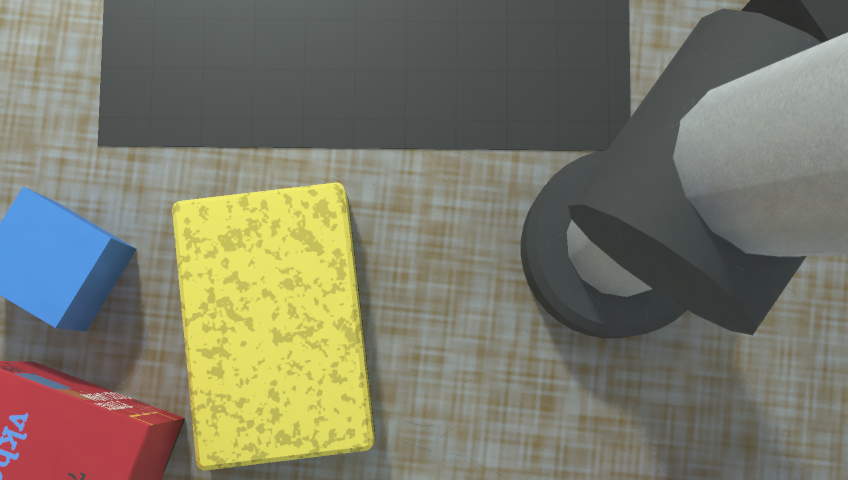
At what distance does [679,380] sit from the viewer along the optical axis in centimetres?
50.1

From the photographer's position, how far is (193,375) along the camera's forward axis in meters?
0.473

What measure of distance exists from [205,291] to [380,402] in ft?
0.301

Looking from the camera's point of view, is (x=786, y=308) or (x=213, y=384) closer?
(x=213, y=384)

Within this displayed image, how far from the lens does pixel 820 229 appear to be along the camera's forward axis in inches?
9.00

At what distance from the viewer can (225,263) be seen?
0.478m

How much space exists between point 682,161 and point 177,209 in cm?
26.2

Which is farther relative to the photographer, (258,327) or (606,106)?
(606,106)

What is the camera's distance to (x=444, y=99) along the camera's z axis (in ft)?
1.690

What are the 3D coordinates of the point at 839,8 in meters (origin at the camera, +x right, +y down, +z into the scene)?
(0.169, -0.094, 0.458)

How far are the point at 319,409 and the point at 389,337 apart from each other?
5.1 centimetres

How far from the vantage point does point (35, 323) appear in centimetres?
50.3

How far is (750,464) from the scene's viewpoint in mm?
497

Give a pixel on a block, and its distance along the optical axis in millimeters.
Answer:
[57,261], 463 millimeters

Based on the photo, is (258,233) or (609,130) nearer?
(258,233)

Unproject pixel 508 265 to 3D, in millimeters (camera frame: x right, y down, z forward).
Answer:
(38, 11, 507)

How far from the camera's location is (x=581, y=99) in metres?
0.515

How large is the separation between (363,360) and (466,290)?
0.061 meters
